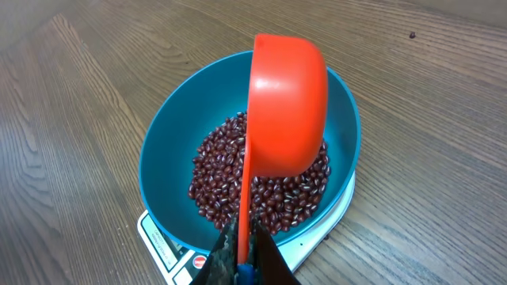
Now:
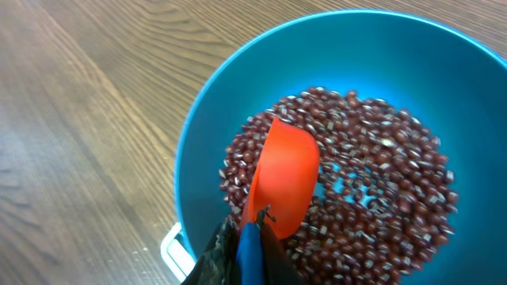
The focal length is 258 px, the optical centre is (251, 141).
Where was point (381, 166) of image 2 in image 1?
hidden
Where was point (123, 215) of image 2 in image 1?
[115, 200]
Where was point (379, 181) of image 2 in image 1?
hidden
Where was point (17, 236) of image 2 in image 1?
[34, 215]
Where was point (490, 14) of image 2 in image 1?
[400, 61]
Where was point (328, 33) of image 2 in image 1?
hidden
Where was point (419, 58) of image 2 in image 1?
hidden
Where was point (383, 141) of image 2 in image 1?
hidden
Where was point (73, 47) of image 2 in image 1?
[104, 79]
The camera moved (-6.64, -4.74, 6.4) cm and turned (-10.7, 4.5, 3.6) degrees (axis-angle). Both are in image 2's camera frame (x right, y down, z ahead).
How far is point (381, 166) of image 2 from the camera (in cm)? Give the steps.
In image 1: hidden, so can't triangulate
Estimated depth ~ 16.1 cm
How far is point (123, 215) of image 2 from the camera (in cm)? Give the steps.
In image 1: (115, 200)
Lens distortion: small
Corrected for the turn = (115, 200) rotated by (10.7, -4.5, -3.6) degrees = (95, 161)
Parallax in y = 161 - 215 = -54 px
Pixels from centre = 161 - 141 = 20 px
Depth = (focal length * move down - pixels from centre * move ahead) / parallax = (258 * (-4.74) - 20 * 6.4) / (-54) = (-1222.92 - 128) / (-54) = -1350.92 / (-54) = 25.0 cm
